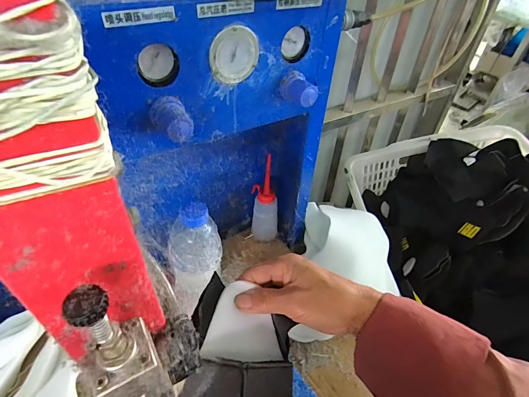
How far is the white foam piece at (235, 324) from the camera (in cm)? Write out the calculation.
Endpoints: (199, 353), (281, 353)
Physical span ~ 8.1 cm
Span in the image = 281 - 199 = 82 px
Focal length ~ 330 px
Depth = focal length * physical span / span in the image = 330 * 8.1 / 82 = 32.6 cm
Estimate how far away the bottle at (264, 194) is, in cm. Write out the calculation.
Endpoints: (268, 153), (268, 240)
Physical span ~ 16.8 cm
Span in the image = 240 - 153 = 87 px
Depth = focal length * physical span / span in the image = 330 * 16.8 / 87 = 63.7 cm
